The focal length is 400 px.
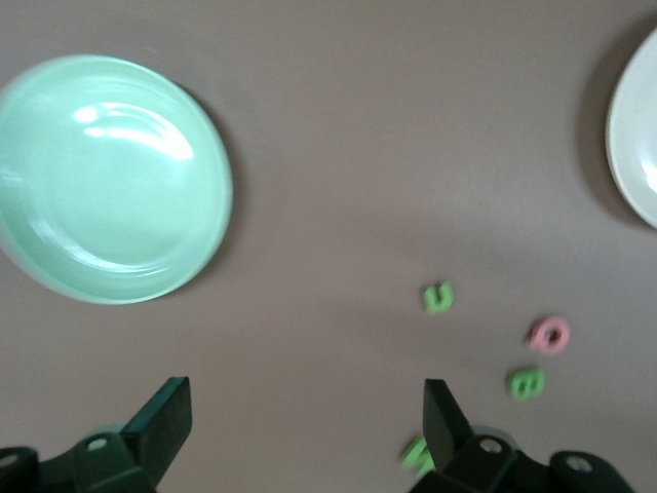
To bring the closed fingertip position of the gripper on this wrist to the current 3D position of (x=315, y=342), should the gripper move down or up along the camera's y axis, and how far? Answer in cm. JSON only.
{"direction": "down", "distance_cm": 2.5}

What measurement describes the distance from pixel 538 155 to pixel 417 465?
32.7 centimetres

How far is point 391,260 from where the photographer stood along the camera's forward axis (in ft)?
1.21

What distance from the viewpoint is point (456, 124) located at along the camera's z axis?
1.136 ft

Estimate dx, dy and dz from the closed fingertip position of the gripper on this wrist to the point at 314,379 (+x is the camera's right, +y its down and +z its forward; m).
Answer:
(-0.006, 0.063, 0.223)

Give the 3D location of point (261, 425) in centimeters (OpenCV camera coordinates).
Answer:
(-7.0, 17.4, 39.4)

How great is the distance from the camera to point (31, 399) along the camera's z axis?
38.0cm

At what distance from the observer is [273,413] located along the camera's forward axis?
1.286ft

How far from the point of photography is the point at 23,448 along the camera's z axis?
10.3cm

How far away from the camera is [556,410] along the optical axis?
15.87 inches

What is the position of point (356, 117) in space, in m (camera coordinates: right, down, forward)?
(0.021, -0.115, 0.342)

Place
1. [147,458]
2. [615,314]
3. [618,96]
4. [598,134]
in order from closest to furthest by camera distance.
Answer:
[147,458]
[618,96]
[598,134]
[615,314]

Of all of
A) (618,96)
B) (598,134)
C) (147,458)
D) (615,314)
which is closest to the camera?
(147,458)

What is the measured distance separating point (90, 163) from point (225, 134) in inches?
4.58

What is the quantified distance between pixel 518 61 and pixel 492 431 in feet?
1.16

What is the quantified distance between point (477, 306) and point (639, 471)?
0.26m

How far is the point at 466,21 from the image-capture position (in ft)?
1.08

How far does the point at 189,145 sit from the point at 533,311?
0.35 meters

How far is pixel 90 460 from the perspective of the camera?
98 mm

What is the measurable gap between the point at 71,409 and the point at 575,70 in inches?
22.06

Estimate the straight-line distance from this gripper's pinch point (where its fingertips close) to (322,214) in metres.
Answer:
0.21

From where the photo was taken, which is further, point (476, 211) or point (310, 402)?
point (310, 402)

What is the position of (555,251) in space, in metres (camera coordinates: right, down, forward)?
(0.211, 0.000, 0.372)

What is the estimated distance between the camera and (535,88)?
1.126 feet

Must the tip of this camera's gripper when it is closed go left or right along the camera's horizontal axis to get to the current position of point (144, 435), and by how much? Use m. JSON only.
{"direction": "left", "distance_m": 0.044}

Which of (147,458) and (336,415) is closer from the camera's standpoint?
(147,458)
